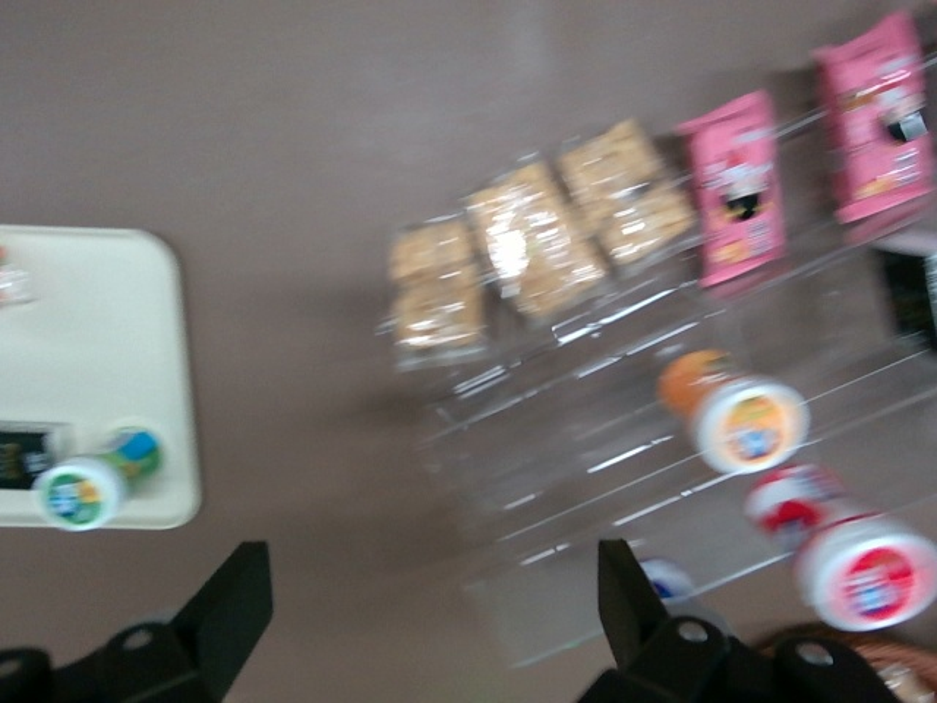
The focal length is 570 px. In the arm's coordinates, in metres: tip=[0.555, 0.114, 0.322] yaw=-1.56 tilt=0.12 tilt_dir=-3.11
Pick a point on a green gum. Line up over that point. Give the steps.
Green gum: at (87, 488)
Going straight down, the gripper lands at: (462, 333)
Gap right in the image ≈ -0.282 m
Gap up in the image ≈ -0.107 m
Image right, in the arm's axes = (cos(yaw), sin(yaw)) = (cos(-1.56), sin(-1.56)) = (0.011, -1.000)
Image up, in the arm's axes = (-sin(yaw), cos(yaw)) = (1.000, 0.011)
Move = gap right · image right + gap up · image up = -0.282 · (0.011, -1.000) + (-0.107) · (1.000, 0.011) = (-0.110, 0.281) m
Target = tip + move = (0.555, 0.114) + (-0.110, 0.281) = (0.445, 0.395) m
Distance to move = √((-0.110)² + 0.281²) = 0.302 m
Already lined up (within 0.02 m)? 0.302 ≥ 0.02, so no
